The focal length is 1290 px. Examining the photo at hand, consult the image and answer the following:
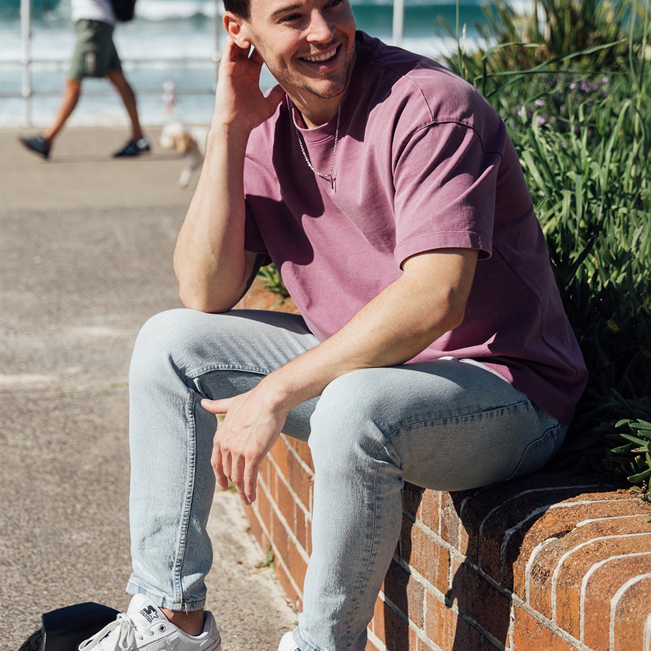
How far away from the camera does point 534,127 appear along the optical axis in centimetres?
416

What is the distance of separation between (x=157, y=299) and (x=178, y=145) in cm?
341

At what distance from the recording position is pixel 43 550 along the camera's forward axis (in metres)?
3.54

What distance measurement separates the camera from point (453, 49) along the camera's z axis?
5.58 metres

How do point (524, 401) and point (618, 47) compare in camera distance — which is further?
point (618, 47)

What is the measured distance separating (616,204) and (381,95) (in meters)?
1.48

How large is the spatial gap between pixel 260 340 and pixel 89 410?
2122 millimetres

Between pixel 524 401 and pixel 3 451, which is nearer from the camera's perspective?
pixel 524 401

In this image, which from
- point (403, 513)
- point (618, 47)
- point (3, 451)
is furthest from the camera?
point (618, 47)

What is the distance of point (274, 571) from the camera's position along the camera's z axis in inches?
139

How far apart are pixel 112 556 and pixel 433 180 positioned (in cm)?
171

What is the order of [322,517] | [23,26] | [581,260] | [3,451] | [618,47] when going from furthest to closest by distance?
[23,26] → [618,47] → [3,451] → [581,260] → [322,517]

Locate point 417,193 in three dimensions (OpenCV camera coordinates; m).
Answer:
(0.16, -0.23, 2.30)

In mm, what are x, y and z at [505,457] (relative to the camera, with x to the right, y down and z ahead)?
(336, 246, 2420)

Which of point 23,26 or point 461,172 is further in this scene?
point 23,26

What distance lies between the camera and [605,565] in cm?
207

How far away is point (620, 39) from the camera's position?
218 inches

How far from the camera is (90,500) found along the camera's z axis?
12.8ft

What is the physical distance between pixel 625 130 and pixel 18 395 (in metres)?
2.37

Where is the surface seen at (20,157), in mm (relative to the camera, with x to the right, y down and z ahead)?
(-2381, -1313, 10064)

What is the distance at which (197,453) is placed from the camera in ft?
8.31

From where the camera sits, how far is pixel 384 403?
2209 millimetres

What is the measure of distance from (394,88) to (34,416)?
257cm
